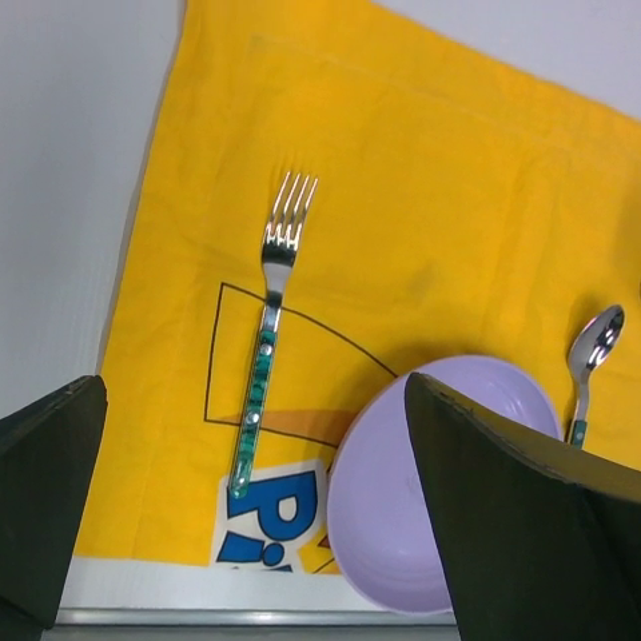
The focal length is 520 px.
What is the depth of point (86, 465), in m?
0.14
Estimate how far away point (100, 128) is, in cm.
29.9
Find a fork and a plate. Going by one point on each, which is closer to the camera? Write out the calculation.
Fork: pixel (283, 233), depth ~ 33.7 cm
Plate: pixel (378, 521), depth ~ 38.7 cm
Comparison: 33.7 < 38.7
Closer: fork
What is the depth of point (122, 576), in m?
0.34
